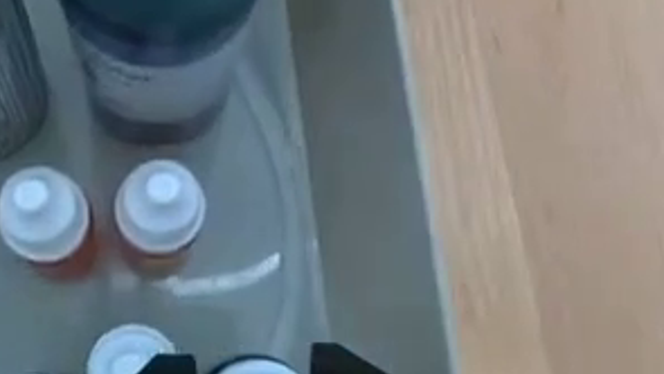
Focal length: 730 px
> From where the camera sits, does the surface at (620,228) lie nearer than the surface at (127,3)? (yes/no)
no
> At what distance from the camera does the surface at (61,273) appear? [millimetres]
152
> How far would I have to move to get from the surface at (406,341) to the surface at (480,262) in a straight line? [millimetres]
57
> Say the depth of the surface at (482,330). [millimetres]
189
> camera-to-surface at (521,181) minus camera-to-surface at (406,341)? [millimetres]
58
